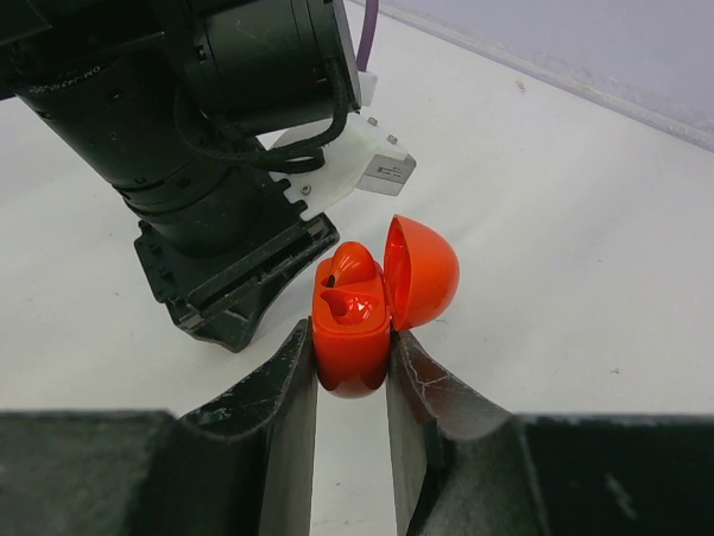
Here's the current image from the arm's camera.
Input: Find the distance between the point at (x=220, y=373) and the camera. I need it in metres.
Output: Approximately 0.309 metres
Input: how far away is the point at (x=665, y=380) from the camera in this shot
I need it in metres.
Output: Approximately 0.315 metres
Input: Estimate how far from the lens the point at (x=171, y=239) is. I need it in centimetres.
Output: Approximately 22.4 centimetres
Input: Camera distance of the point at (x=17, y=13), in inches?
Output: Approximately 5.0 inches
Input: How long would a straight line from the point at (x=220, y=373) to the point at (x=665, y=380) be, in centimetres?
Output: Approximately 30.5 centimetres
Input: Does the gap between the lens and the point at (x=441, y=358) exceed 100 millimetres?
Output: Yes
